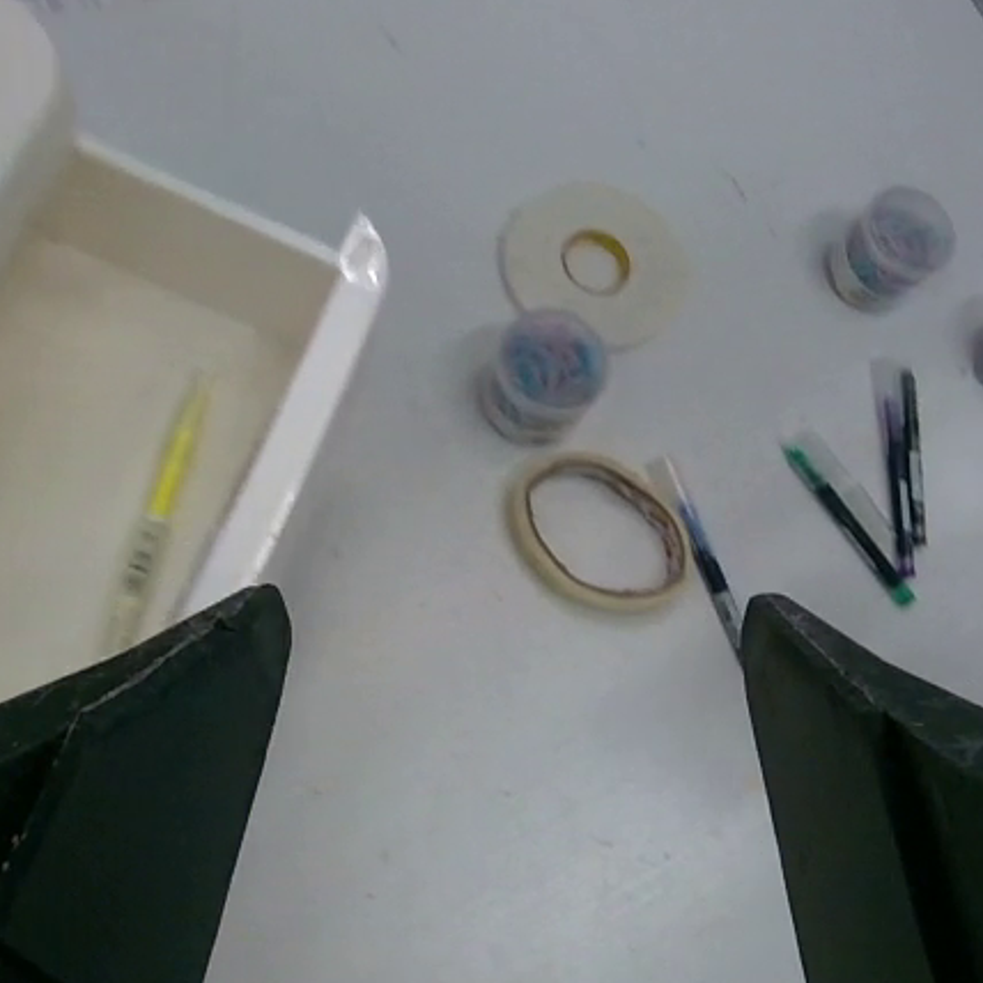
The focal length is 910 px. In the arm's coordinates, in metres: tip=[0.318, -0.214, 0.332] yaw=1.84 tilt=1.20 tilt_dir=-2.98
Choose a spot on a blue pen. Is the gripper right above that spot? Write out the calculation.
Blue pen: at (699, 554)
Spot straight below the gripper: (364, 728)
Offset right in the picture: about 0.179 m
Offset up in the picture: about 0.098 m
Picture right, in the arm's axes = (cos(yaw), sin(yaw)) = (cos(1.84), sin(1.84)) = (-0.266, 0.964)
Picture up, in the arm's axes = (-sin(yaw), cos(yaw)) = (-0.964, -0.266)
Move = offset right * picture right + offset up * picture up = 0.179 * (-0.266, 0.964) + 0.098 * (-0.964, -0.266) = (-0.142, 0.146) m
Goal = tip + move = (0.318, -0.214) + (-0.142, 0.146) = (0.176, -0.068) m
Distance to move = sqrt((-0.142)^2 + 0.146^2) = 0.204 m
Lined up (within 0.02 m)? 0.204 >= 0.02, so no
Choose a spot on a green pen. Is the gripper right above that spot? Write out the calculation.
Green pen: at (848, 520)
Spot straight below the gripper: (364, 728)
Offset right in the picture: about 0.274 m
Offset up in the picture: about 0.124 m
Picture right, in the arm's axes = (cos(yaw), sin(yaw)) = (cos(1.84), sin(1.84)) = (-0.266, 0.964)
Picture up, in the arm's axes = (-sin(yaw), cos(yaw)) = (-0.964, -0.266)
Move = offset right * picture right + offset up * picture up = 0.274 * (-0.266, 0.964) + 0.124 * (-0.964, -0.266) = (-0.192, 0.231) m
Goal = tip + move = (0.318, -0.214) + (-0.192, 0.231) = (0.126, 0.017) m
Distance to move = sqrt((-0.192)^2 + 0.231^2) = 0.300 m
Lined up (within 0.02 m)? 0.300 >= 0.02, so no
